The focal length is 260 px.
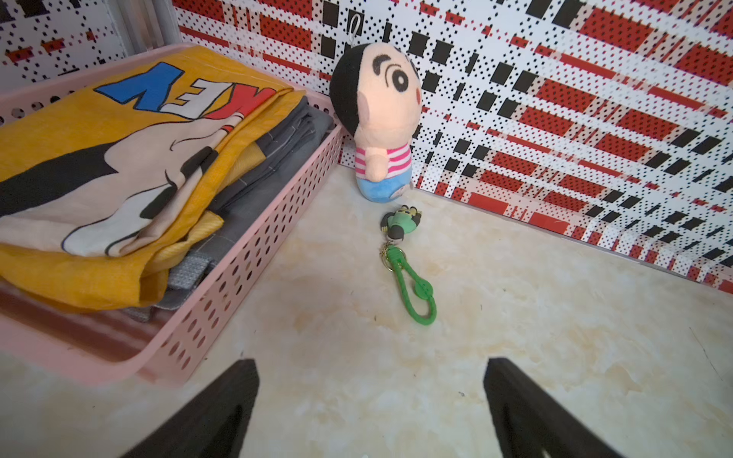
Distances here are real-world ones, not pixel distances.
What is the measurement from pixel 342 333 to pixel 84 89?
1.065 feet

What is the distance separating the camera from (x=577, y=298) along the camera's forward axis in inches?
13.70

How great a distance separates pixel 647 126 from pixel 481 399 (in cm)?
39.1

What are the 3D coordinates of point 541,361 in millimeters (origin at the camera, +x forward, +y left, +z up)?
(277, -184, -137)

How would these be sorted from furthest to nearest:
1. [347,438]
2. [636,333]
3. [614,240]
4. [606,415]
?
[614,240], [636,333], [606,415], [347,438]

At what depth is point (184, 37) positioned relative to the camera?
1.174ft

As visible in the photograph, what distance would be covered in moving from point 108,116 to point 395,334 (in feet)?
1.086

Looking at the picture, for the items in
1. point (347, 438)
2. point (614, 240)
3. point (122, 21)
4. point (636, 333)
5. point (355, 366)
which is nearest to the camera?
point (347, 438)

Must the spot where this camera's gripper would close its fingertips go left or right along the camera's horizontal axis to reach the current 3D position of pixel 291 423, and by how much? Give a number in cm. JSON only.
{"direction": "left", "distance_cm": 6.0}

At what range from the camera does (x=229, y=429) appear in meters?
0.083

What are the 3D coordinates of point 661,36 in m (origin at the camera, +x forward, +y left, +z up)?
(0.275, -0.312, 0.190)

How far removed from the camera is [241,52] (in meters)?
0.361

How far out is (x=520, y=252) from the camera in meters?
0.380

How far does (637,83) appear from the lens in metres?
0.307

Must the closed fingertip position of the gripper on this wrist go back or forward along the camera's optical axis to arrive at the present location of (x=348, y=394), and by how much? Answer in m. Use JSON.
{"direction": "forward", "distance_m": 0.121}

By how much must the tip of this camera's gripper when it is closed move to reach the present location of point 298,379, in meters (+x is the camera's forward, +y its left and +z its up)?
(0.119, 0.060, -0.069)

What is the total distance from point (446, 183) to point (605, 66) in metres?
0.234

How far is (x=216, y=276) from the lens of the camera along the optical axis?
0.166m

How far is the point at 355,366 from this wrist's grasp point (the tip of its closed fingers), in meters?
0.152

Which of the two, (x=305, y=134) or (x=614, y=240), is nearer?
(x=305, y=134)

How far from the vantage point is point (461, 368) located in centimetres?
25.2

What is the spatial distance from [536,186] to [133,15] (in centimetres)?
59.6

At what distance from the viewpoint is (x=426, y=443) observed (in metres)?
0.207

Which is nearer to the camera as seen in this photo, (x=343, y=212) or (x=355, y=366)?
(x=355, y=366)

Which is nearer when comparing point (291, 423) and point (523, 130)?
point (291, 423)

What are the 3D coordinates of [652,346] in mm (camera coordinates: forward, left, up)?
(327, -359, -144)

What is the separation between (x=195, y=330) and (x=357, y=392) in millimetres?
134
